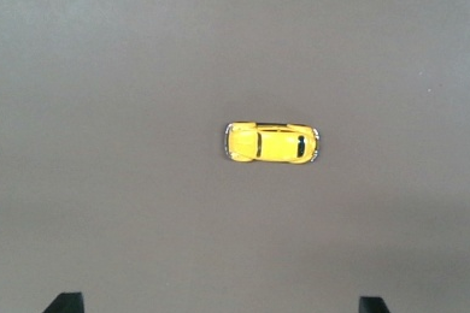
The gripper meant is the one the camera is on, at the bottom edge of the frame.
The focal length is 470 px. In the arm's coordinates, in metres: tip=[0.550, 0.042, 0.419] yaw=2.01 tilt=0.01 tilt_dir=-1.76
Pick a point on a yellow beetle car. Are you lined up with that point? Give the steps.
Yellow beetle car: at (248, 141)
Where the gripper would land: (247, 151)
Offset right in the picture ≈ 0.002 m
Offset up in the picture ≈ 0.012 m
Picture right, in the arm's axes = (cos(yaw), sin(yaw)) = (cos(2.01), sin(2.01)) = (-0.425, 0.905)
Picture up, in the arm's axes = (-sin(yaw), cos(yaw)) = (-0.905, -0.425)
Move = offset right * picture right + offset up * picture up = 0.002 * (-0.425, 0.905) + 0.012 * (-0.905, -0.425) = (-0.012, -0.003) m
Target = tip + move = (0.550, 0.042) + (-0.012, -0.003) = (0.538, 0.039) m
Distance to move = sqrt((-0.012)^2 + (-0.003)^2) = 0.012 m
Lined up (within 0.02 m)? 0.012 < 0.02, so yes
